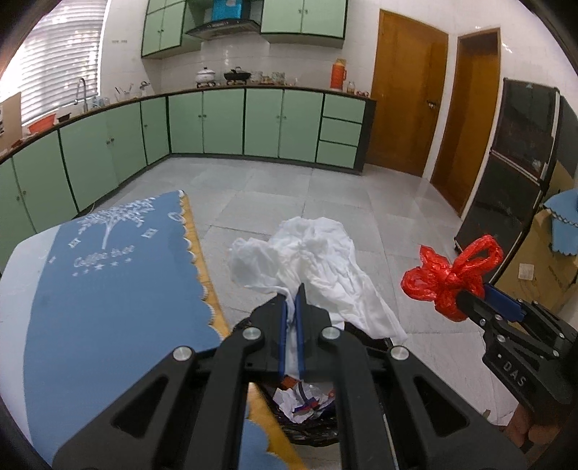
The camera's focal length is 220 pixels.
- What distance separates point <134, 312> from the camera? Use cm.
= 20.9
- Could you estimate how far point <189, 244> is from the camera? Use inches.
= 12.9
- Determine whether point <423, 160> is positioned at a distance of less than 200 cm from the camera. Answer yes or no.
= no
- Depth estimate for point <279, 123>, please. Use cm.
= 190.7
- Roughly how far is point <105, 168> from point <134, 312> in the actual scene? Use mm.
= 1859
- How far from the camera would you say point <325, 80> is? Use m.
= 2.018
